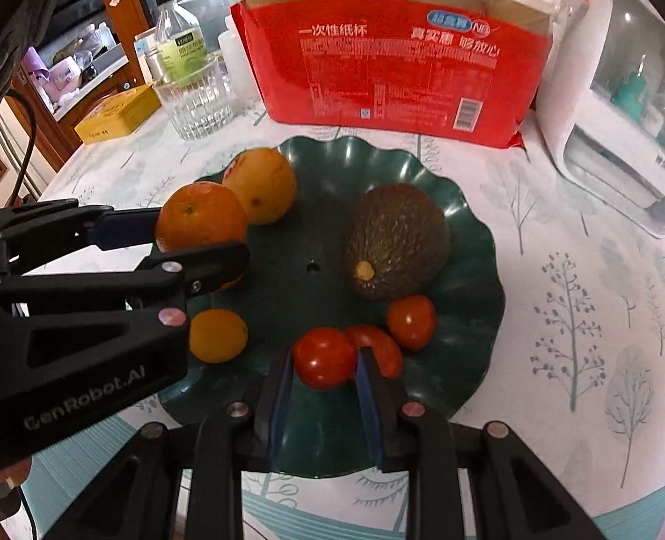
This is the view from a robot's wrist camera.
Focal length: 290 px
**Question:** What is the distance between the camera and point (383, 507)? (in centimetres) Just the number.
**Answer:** 11.8

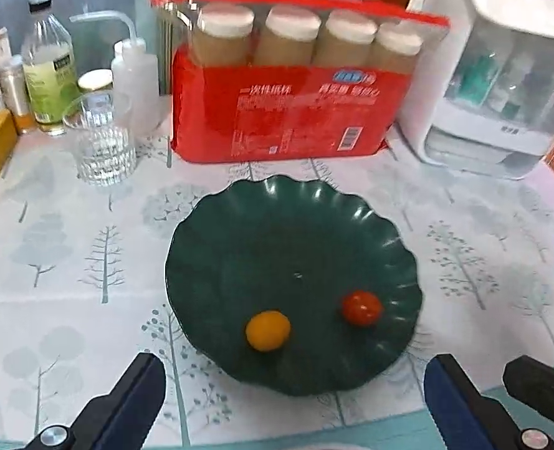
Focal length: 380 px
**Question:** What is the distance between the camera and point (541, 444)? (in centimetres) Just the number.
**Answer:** 5.9

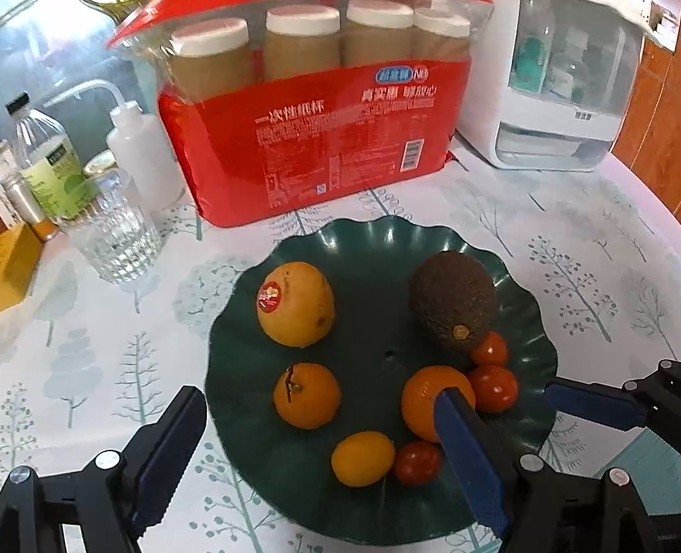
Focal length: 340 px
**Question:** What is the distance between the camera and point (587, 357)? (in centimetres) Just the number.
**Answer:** 22.8

